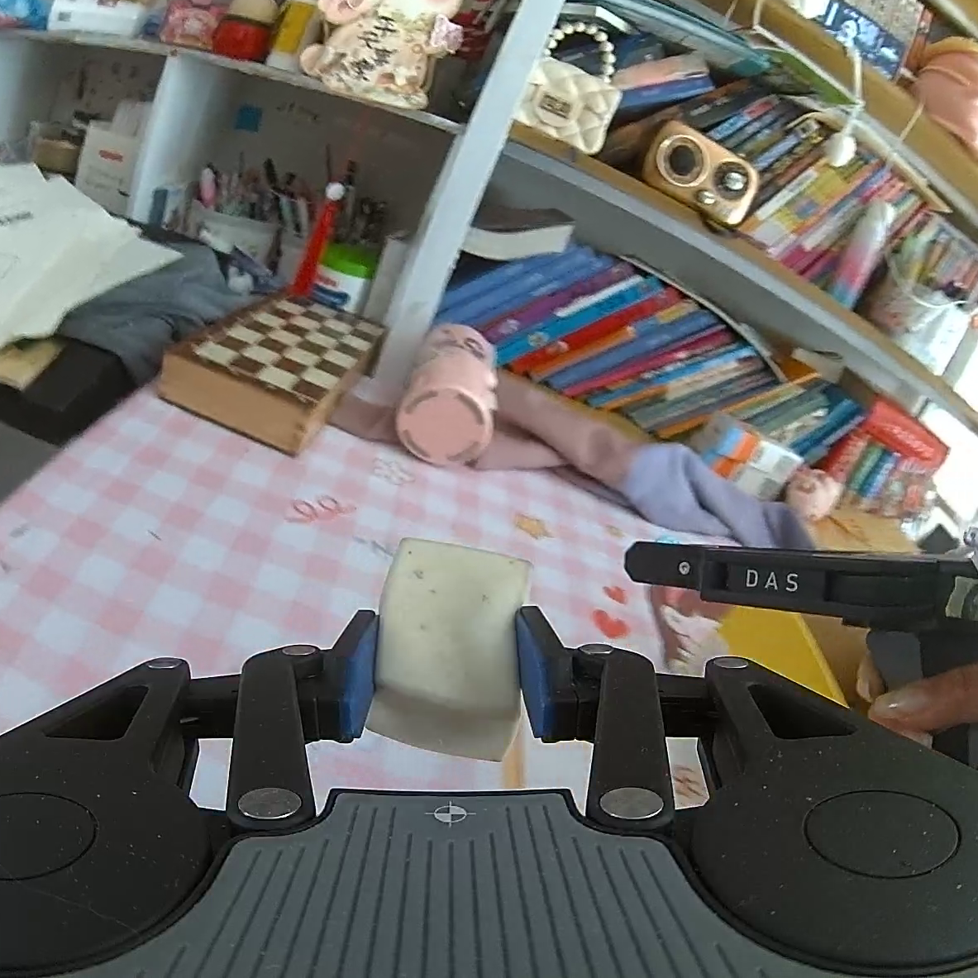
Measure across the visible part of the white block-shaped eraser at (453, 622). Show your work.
Physical size ≈ 4.8 cm
Endpoints: (440, 753), (461, 544)
Size in the image = √((461 - 440)² + (753 - 544)²) = 210 px
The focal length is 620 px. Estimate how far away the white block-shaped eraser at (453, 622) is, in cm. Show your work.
Depth = focal length × physical size / size in the image = 620 × 4.8 / 210 = 14.2 cm
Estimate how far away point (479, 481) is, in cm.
60.9
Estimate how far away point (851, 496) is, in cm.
86.7
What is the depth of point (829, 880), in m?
0.042
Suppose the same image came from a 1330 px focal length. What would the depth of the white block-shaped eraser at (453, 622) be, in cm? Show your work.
Depth = focal length × physical size / size in the image = 1330 × 4.8 / 210 = 30.4 cm
